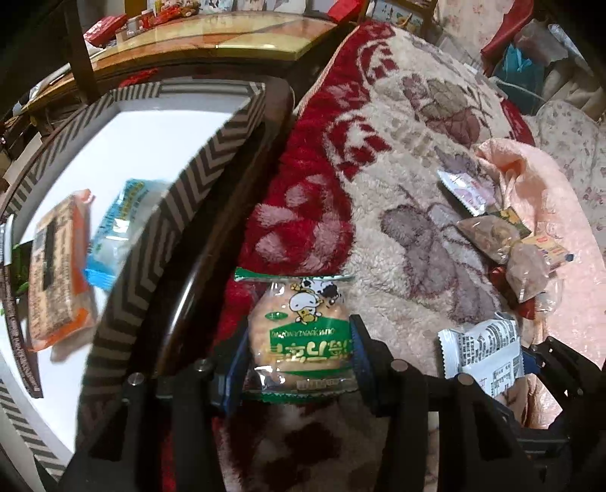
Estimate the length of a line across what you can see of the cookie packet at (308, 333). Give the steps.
True size ~ 4.6 cm
Edges: (249, 336), (350, 331)
Size in the image = sqrt((350 - 249)**2 + (336 - 331)**2) = 101 px
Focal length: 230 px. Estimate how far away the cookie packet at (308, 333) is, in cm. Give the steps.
Depth = focal length * true size / size in the image = 230 * 4.6 / 101 = 10.5 cm
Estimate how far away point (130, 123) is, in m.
0.173
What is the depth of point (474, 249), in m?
0.175
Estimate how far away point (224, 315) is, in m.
0.137
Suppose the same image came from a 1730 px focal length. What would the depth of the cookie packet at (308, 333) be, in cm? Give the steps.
Depth = focal length * true size / size in the image = 1730 * 4.6 / 101 = 78.8 cm
